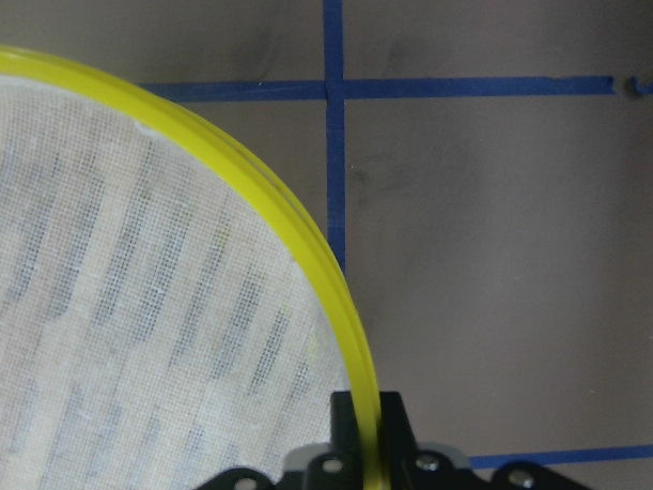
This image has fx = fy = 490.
Relative to the camera, the surface at (x=300, y=321) sits at a depth of 6.2 inches.
From the lens, the surface at (x=262, y=171) is about 4.4 inches away.
As the crow flies, the surface at (x=361, y=353) to the surface at (x=615, y=412) is 11.4 inches.
Seen from the camera, the surface at (x=615, y=412) lies at a depth of 12.8 inches.
